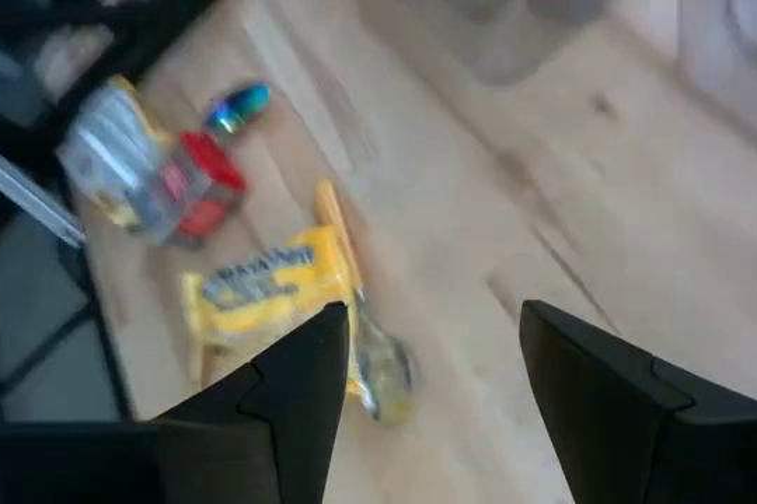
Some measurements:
Would the centre of the photo get closer to the yellow Maruchan ramen packet at <261, 294> if the yellow Maruchan ramen packet at <261, 294> were nudged slightly rightward?
Answer:
yes
If the image were rotated a full 360 degrees, which side would the yellow Maruchan ramen packet at <261, 294> be on, left or right?
Answer:
left
If the gripper moved left, as seen from its wrist camera, would that carry it toward the wooden handle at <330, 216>?
Answer:
yes
